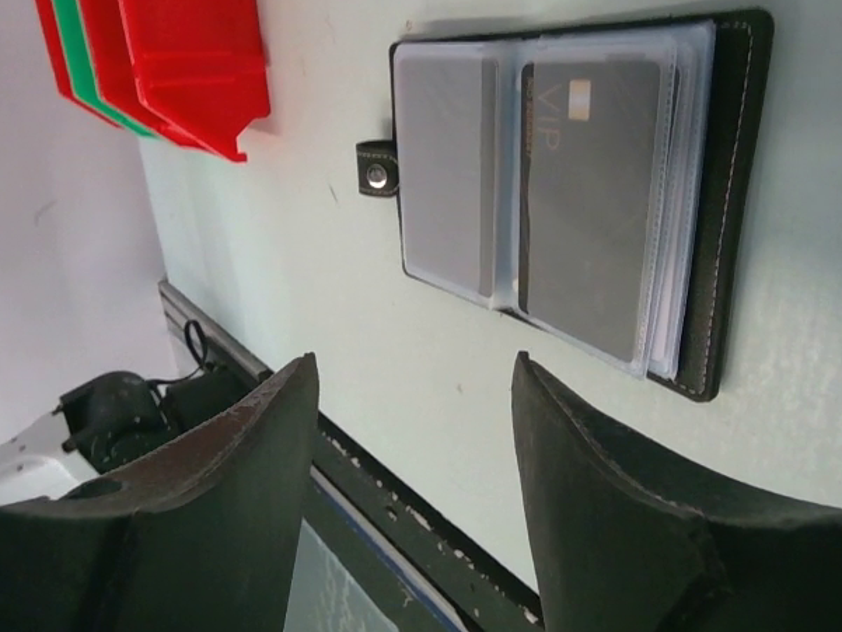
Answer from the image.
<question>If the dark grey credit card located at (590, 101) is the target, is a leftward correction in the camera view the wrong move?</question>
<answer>yes</answer>
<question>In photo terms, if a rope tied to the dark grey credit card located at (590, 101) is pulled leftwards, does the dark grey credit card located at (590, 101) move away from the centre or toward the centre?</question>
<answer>toward the centre</answer>
